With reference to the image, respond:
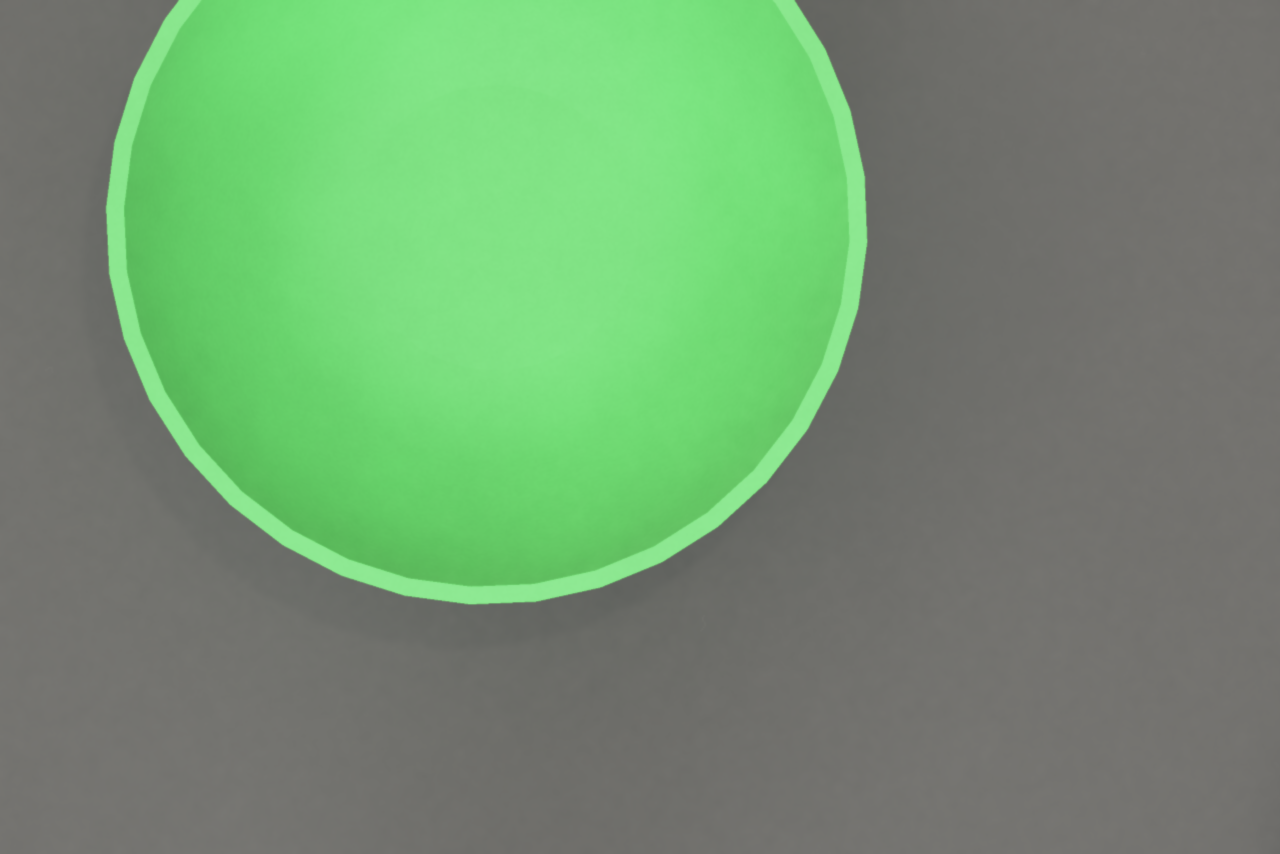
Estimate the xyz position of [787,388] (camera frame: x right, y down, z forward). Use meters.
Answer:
(0.026, -0.007, 0.665)

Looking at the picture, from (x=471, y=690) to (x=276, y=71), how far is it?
12.0 centimetres

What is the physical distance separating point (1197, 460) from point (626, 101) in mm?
125

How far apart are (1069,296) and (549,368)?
0.10 metres

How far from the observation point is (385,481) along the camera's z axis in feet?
2.24

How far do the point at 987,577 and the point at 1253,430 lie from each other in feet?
0.18

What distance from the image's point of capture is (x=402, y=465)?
68.7 cm

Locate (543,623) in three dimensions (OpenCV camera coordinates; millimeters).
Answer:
(-18, 36, 703)

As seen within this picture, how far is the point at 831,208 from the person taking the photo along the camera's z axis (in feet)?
2.17

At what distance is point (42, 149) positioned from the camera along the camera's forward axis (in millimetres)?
700

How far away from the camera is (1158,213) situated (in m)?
0.70

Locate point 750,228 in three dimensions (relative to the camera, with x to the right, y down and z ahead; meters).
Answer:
(0.020, -0.036, 0.685)

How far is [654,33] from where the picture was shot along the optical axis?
68.4cm

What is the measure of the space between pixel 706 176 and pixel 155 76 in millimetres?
104

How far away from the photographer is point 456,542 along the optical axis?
67.3 cm

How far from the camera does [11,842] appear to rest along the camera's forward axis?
0.70 meters

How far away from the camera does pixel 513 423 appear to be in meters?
0.70

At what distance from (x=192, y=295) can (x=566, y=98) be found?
7.9cm
